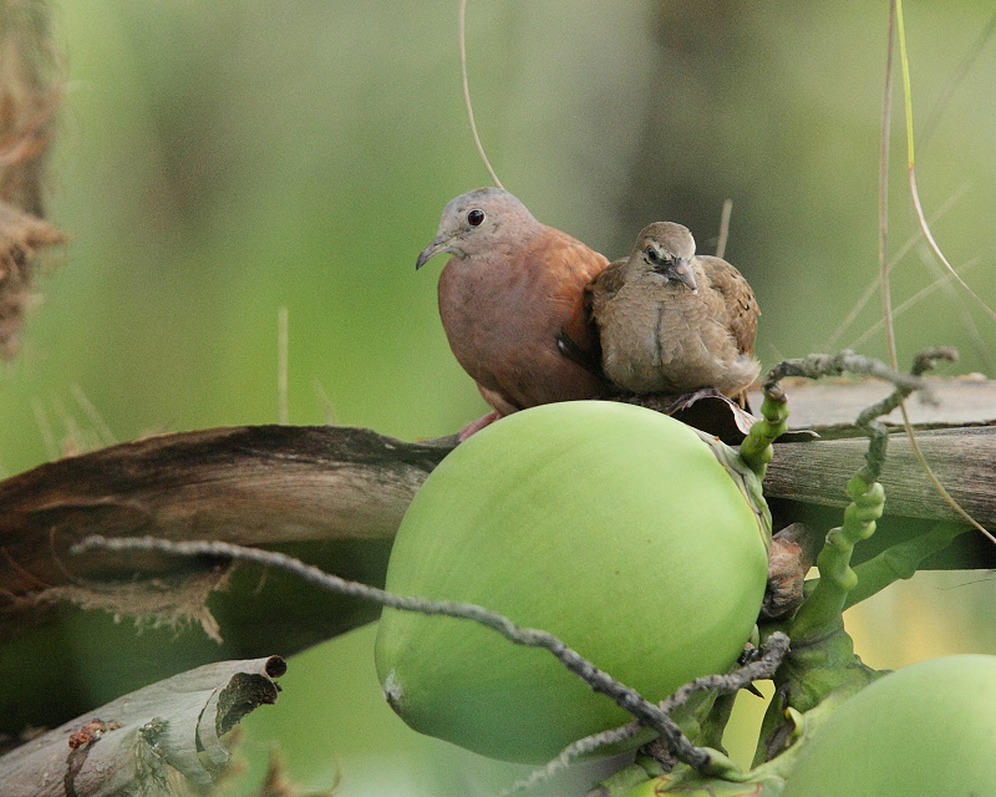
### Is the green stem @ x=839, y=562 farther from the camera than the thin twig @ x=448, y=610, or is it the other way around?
the green stem

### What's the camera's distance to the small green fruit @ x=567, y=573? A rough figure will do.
roughly 482 mm

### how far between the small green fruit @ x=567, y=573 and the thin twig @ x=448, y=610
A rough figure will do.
roughly 55 mm

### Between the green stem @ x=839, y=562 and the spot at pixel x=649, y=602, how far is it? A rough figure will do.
roughly 78 mm

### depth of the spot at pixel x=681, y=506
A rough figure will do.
roughly 492 mm

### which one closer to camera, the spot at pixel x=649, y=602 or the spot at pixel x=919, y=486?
the spot at pixel x=649, y=602

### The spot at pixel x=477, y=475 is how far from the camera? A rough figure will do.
roughly 514 mm

